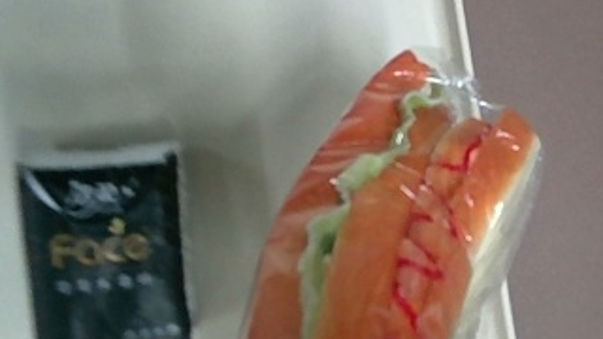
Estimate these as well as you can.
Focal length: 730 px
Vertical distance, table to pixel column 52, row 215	2.9 centimetres
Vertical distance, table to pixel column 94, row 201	2.9 centimetres
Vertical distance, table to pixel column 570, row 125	0.0 centimetres
